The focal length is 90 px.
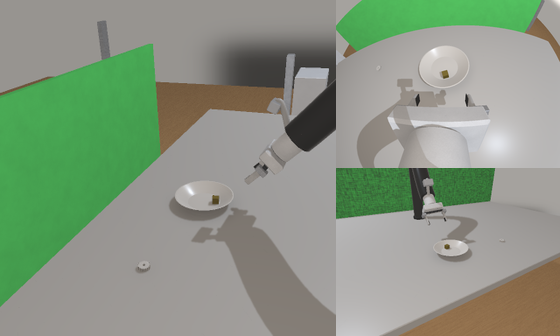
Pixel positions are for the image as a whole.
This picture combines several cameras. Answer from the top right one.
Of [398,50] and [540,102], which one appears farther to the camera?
[398,50]

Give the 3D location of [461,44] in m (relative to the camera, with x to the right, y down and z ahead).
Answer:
(0.052, -0.150, 0.329)

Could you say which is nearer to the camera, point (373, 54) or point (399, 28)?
point (373, 54)

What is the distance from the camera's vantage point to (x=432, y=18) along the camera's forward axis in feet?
1.86

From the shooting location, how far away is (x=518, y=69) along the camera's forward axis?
0.908 ft

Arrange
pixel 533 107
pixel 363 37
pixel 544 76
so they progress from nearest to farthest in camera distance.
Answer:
1. pixel 533 107
2. pixel 544 76
3. pixel 363 37

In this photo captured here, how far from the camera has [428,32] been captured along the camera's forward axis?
1.219ft

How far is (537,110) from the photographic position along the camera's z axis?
213 millimetres

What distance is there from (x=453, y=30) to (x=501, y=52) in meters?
0.22

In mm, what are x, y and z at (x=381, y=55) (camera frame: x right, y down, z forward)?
(-312, -133, 347)

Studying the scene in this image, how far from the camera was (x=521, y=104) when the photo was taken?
0.23 metres

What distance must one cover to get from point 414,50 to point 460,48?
17.8 centimetres

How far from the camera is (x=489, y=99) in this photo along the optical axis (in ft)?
0.81

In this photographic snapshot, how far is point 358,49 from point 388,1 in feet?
2.41

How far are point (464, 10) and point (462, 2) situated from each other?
6.3cm

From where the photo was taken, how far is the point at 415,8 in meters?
0.47

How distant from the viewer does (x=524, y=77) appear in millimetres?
263
